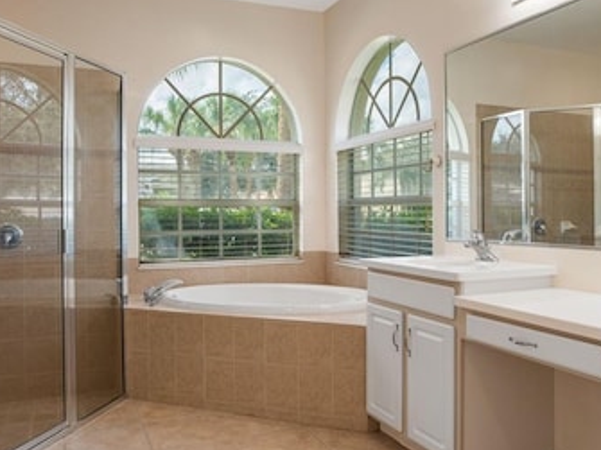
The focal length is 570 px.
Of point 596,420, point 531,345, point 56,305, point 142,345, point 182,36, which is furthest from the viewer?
point 182,36

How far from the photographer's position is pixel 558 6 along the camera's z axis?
2.36 metres

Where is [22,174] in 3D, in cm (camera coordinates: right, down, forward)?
(-125, -23, 260)

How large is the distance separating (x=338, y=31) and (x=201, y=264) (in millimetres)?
2034

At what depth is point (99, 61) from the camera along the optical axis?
359cm

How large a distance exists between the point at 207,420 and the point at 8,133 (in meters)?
1.73

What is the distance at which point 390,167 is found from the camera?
381cm

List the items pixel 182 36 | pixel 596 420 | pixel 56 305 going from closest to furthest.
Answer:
1. pixel 596 420
2. pixel 56 305
3. pixel 182 36

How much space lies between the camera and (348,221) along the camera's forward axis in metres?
4.33

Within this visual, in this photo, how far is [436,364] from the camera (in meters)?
2.33

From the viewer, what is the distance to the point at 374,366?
2.78 meters

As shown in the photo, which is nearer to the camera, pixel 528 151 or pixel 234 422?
pixel 528 151

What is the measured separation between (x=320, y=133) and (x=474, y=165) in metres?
1.86

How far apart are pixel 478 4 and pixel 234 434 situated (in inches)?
97.3

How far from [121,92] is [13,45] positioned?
1076 millimetres

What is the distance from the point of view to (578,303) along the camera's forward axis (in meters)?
2.01

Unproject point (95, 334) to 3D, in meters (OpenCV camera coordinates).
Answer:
(-1.13, 0.60, 3.20)

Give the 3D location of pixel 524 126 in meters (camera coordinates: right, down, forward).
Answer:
(1.03, -0.45, 2.60)

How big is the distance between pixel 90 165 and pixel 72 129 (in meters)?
0.27

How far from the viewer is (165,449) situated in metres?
2.71

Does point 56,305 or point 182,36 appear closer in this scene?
point 56,305

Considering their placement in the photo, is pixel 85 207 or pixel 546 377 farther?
pixel 85 207

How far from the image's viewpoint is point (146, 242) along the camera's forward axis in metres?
4.16
